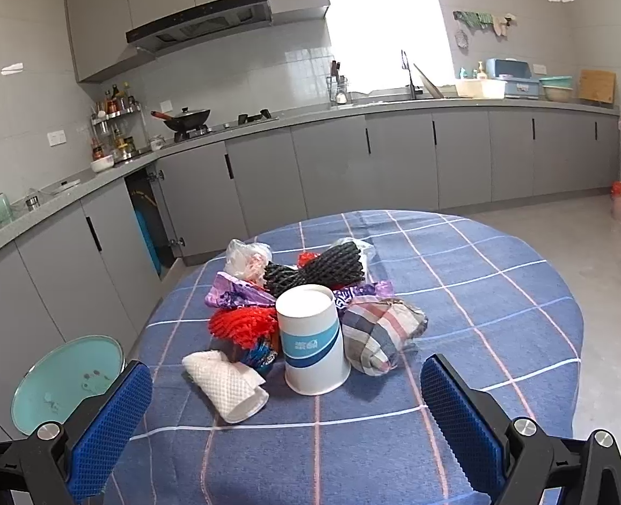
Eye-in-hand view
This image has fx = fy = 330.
Is the surface at (182, 214) in excess of 300 centimetres from the lens?
Answer: No.
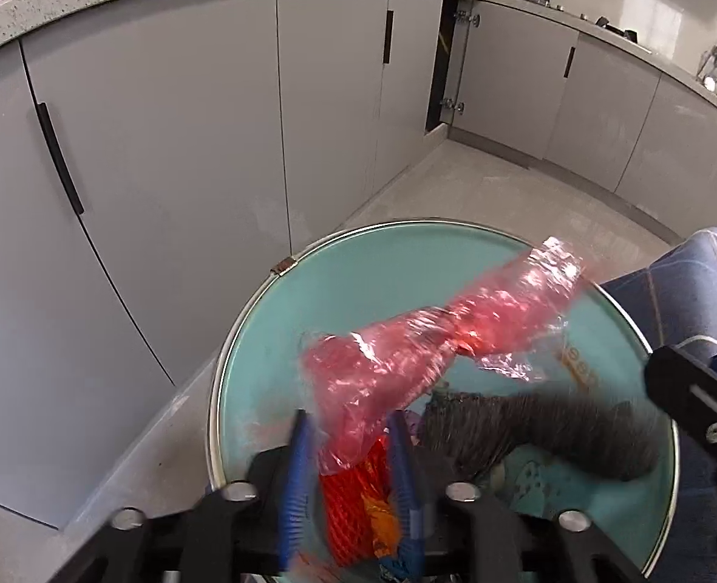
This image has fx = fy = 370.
Is the surface at (539, 50) in excess of 70 centimetres from the lens?
Answer: Yes.
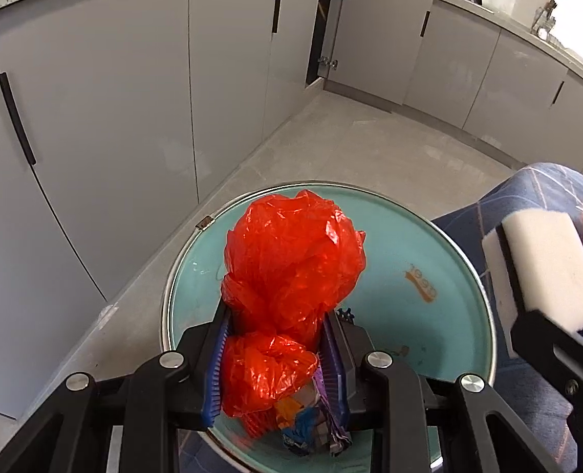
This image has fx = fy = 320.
Is the surface at (164, 111) in excess of 30 centimetres from the lens?
Answer: Yes.
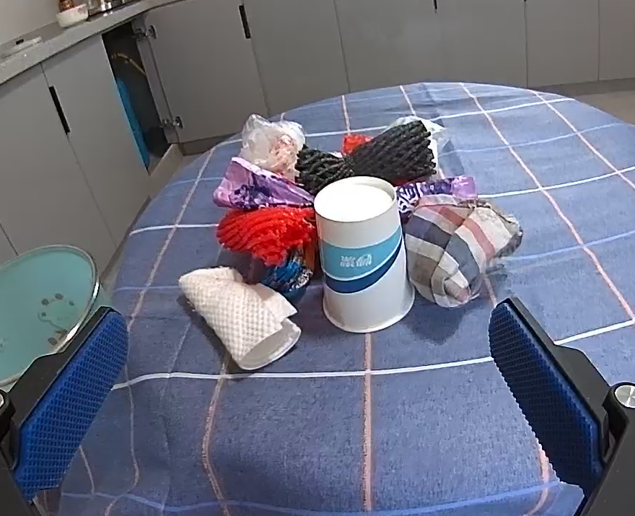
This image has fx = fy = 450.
Is the surface at (295, 215) in excess of 10 centimetres from the lens?
Answer: Yes.
